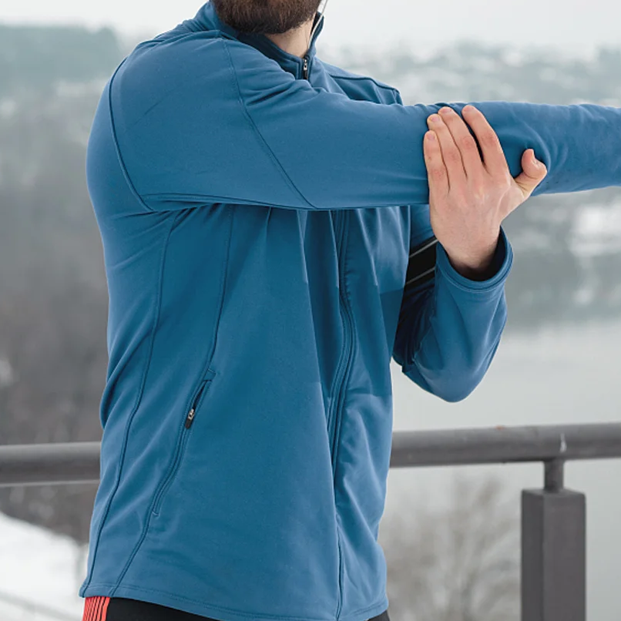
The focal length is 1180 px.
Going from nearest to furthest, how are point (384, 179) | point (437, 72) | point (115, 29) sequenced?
point (384, 179) < point (437, 72) < point (115, 29)

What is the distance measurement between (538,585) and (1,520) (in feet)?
73.1

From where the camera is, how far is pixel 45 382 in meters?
26.3

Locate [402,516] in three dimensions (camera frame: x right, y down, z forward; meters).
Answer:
(1.60, 3.58, 21.21)

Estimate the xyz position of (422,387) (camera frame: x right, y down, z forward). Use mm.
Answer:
(106, 72, 1133)

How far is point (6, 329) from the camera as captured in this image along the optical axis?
26501 millimetres

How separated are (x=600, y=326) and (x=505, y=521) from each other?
25.3m

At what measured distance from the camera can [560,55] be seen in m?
29.4

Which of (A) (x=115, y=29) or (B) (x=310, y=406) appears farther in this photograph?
(A) (x=115, y=29)

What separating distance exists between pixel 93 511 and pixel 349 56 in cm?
2456

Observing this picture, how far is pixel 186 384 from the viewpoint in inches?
36.1

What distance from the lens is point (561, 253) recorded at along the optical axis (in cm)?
2378

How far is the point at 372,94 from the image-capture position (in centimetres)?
109

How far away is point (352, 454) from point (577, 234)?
23.5 meters

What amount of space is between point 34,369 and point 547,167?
26102 mm

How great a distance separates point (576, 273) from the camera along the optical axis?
2430cm

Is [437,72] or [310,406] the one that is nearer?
[310,406]

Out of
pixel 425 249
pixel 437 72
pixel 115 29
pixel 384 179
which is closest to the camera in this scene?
pixel 384 179

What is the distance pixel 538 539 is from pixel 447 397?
0.47m

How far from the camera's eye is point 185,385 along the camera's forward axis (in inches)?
36.1

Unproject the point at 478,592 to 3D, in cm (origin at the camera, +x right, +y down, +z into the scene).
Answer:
(271, 453, 1971)

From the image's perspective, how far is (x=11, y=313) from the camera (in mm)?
26395

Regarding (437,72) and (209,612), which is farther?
(437,72)
